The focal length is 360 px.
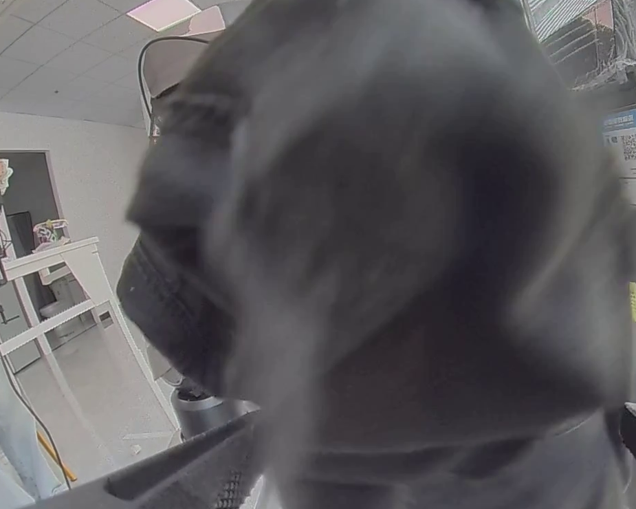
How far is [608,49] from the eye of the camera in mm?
247

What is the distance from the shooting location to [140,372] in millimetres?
1253

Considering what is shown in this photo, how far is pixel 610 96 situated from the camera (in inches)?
10.89

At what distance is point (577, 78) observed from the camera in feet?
1.042
